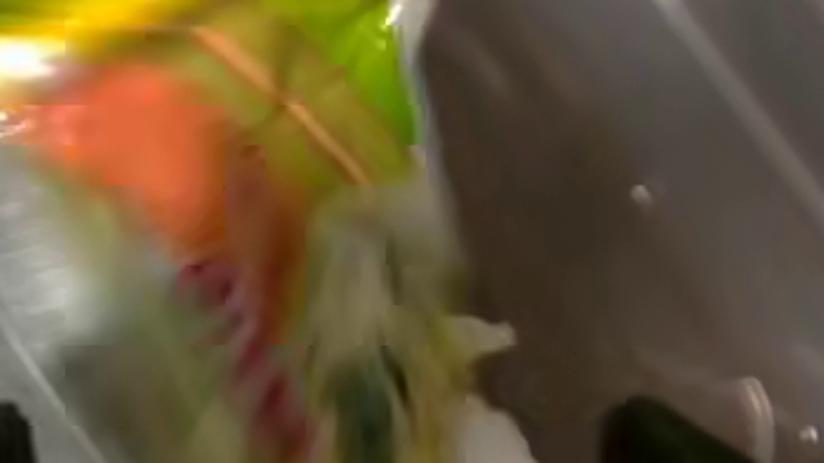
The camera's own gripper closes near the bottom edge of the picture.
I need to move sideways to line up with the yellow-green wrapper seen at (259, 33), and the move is 1cm left.
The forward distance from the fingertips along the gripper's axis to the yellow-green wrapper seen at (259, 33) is 8cm.
